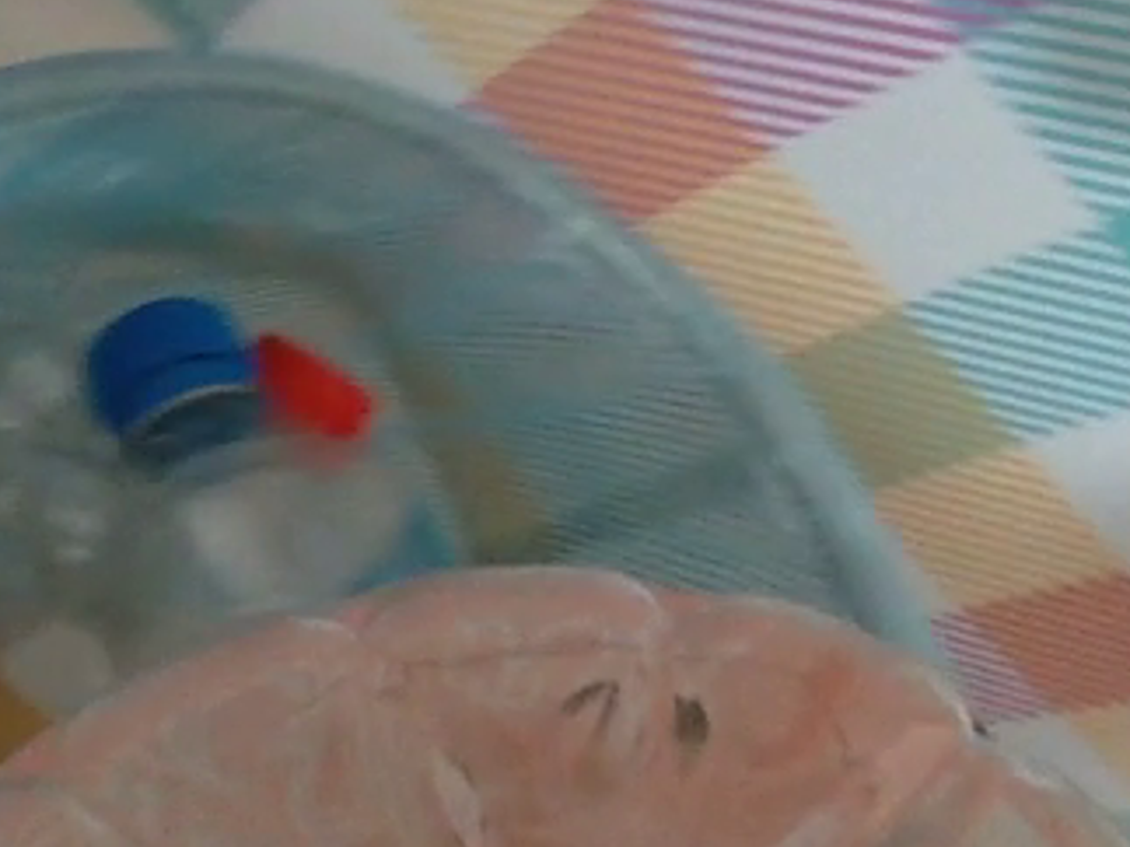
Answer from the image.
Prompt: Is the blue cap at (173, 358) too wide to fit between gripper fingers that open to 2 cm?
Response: Yes

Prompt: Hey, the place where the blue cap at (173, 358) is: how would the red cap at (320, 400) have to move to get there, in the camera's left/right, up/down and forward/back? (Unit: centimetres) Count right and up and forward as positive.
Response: [-2.4, 0.8, -2.7]

